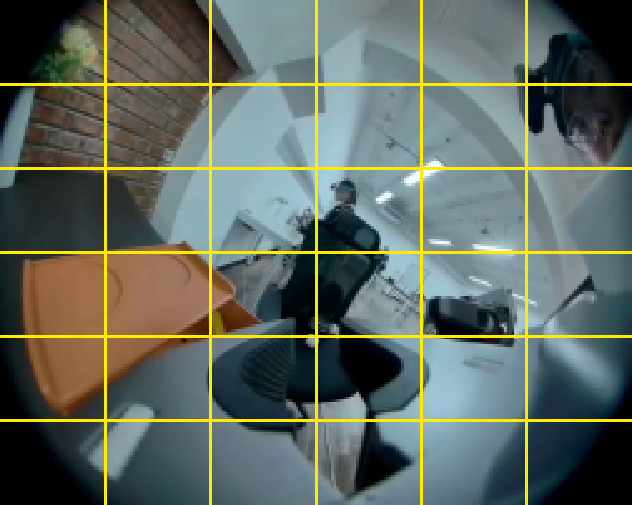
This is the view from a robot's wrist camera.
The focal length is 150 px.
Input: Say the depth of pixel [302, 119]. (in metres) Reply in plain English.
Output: The camera is 0.86 m from pixel [302, 119].
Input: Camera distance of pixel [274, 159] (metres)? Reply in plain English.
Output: Somewhere near 1.17 m.
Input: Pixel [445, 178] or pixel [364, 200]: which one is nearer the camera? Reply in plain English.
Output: Pixel [445, 178], I think.
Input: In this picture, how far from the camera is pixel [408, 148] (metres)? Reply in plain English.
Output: I'd say 2.30 m.
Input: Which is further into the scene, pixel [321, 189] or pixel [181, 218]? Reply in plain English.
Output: Pixel [321, 189] is the farther one.
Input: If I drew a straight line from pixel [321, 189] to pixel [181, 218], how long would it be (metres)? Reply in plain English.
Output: The distance is about 2.55 m.
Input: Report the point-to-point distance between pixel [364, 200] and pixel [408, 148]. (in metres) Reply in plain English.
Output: It's about 2.38 m.
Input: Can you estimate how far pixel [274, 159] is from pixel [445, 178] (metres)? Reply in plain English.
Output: Roughly 3.32 m in a straight line.
